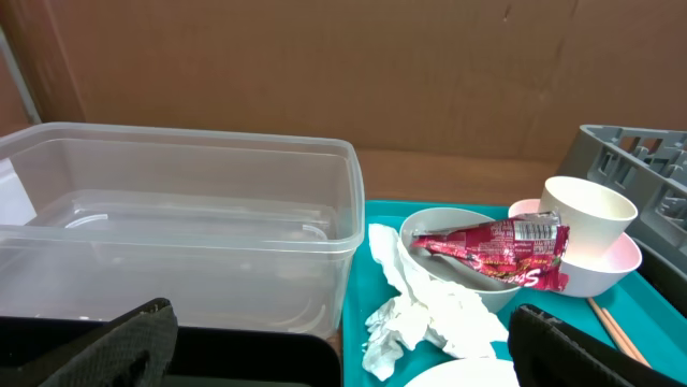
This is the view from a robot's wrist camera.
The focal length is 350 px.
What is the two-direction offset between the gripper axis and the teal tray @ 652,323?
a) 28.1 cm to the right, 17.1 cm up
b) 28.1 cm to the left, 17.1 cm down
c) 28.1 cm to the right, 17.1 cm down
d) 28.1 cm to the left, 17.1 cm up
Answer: c
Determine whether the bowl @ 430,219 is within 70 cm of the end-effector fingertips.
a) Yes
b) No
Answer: a
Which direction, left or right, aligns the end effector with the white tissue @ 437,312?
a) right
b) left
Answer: a
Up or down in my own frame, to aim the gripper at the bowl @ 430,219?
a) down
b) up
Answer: a
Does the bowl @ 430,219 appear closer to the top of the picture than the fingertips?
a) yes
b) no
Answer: a
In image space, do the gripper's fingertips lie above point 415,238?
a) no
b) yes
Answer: a
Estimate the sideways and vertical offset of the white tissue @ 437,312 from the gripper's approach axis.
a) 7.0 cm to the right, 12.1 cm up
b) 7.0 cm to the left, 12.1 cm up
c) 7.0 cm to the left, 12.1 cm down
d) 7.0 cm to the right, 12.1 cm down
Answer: d
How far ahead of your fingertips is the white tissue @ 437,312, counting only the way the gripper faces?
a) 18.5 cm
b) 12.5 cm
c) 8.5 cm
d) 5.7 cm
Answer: b
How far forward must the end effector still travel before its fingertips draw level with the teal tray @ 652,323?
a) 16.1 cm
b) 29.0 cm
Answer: a
